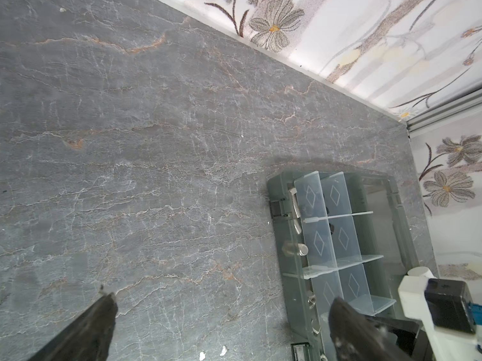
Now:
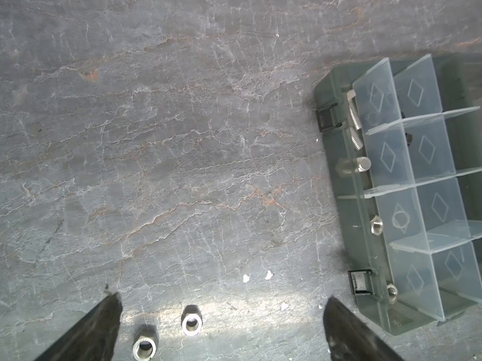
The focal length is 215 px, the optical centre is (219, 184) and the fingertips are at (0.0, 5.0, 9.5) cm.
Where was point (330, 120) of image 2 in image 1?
[279, 210]
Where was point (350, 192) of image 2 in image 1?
[292, 271]
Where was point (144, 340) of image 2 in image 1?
out of view
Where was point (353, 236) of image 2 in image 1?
[294, 309]
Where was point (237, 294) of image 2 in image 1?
out of view
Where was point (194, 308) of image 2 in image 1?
out of view
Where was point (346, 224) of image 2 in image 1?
[288, 297]
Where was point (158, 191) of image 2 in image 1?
[125, 263]
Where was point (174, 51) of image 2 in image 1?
[158, 135]
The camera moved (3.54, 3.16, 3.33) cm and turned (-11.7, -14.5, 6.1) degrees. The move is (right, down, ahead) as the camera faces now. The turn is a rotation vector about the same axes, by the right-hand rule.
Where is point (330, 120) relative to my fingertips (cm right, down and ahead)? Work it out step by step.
Match in image 1: (279, 210)
Lens distortion: small, but non-square pixels can throw off triangulation
Depth by eye ~ 25.7 cm
Right of the camera ~ 13.3 cm
Down from the camera ~ -7.2 cm
From the fingertips = (right, down, depth) - fingertips = (13.3, -7.2, 25.7) - (0.0, 5.0, 9.5) = (13.3, -12.2, 16.2) cm
If I closed now, would that point be between the fingertips? no
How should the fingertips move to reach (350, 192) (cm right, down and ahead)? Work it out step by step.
Match in image 1: (292, 271)
Lens distortion: small, but non-square pixels can throw off triangulation
Depth by eye ~ 25.3 cm
Right of the camera = (x - centre x) * depth / focal length = (350 - 219) * 25.3 / 215 = 15.4 cm
Down from the camera = (y - centre y) * depth / focal length = (192 - 184) * 25.3 / 215 = 0.9 cm
From the fingertips = (right, down, depth) - fingertips = (15.4, 0.9, 25.3) - (0.0, 5.0, 9.5) = (15.4, -4.1, 15.8) cm
If I closed now, would that point be between the fingertips? no
